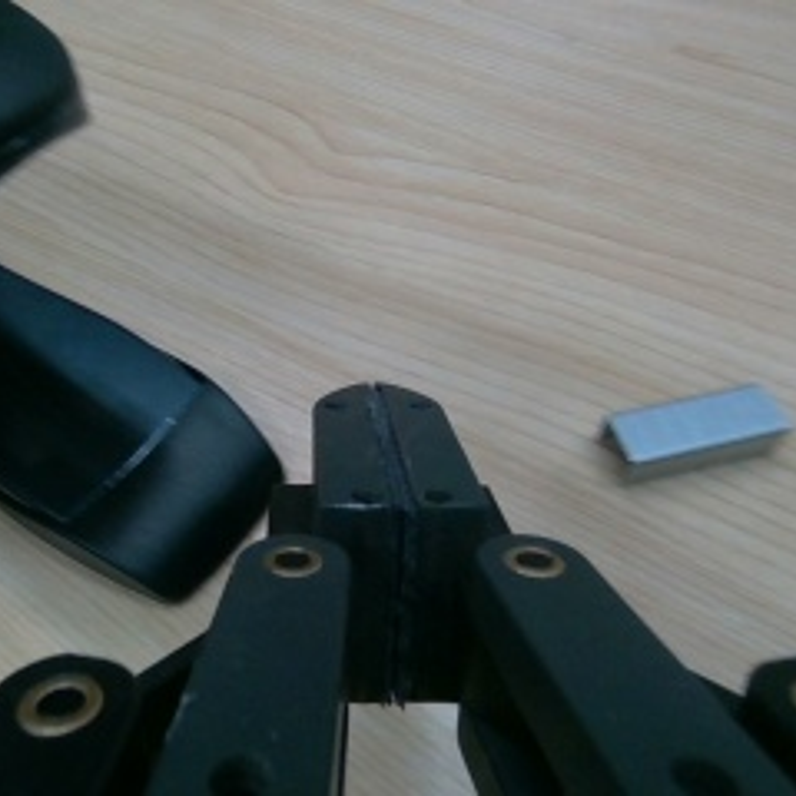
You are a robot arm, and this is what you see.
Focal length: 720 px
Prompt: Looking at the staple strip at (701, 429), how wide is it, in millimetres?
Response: 14 mm

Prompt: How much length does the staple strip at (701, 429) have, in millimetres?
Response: 37 mm

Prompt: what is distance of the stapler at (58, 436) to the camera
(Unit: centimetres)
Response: 15.9 cm

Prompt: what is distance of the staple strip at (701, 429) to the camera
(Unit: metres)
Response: 0.150 m

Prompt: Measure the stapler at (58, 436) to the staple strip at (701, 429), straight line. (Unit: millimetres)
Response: 138 mm

